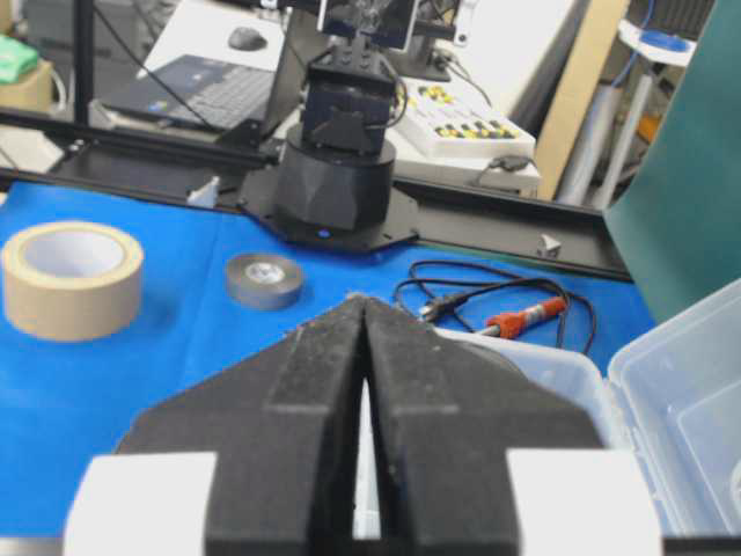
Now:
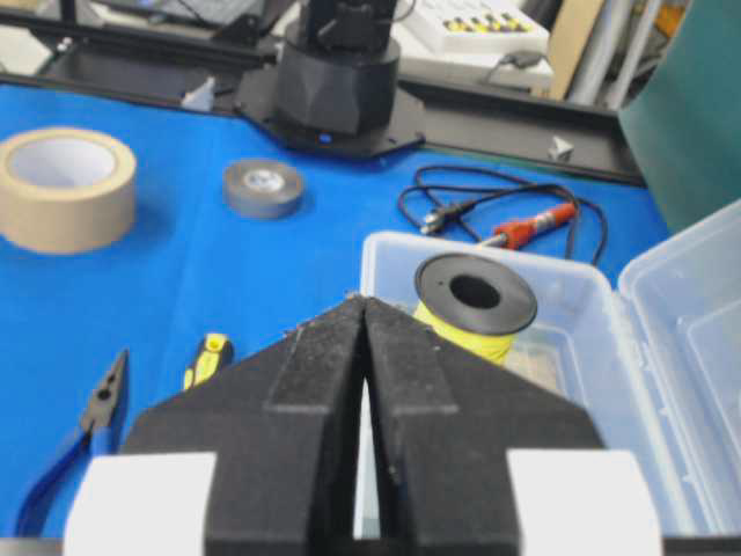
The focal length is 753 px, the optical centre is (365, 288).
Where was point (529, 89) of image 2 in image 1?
[518, 190]
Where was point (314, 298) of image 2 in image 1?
hidden
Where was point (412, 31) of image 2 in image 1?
[405, 136]
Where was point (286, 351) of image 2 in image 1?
on the gripper
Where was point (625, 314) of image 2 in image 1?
[616, 400]
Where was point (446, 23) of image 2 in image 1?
[437, 129]
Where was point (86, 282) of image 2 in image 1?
[90, 368]
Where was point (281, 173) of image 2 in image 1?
[282, 265]
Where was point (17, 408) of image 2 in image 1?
[18, 490]
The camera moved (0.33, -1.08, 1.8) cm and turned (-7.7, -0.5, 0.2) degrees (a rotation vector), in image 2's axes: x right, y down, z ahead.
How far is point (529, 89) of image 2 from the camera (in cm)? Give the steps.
Match in image 1: (518, 190)
Lens distortion: small
Without the rotation = (518, 190) rotated by (7.7, 0.5, -0.2) degrees = (529, 84)
Disparity in y = 84 - 89 = -5 px, too small to triangulate
Estimated depth ≈ 108.0 cm
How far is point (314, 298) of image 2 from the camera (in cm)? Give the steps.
Match in image 1: hidden, so can't triangulate
Estimated depth ≈ 58.0 cm
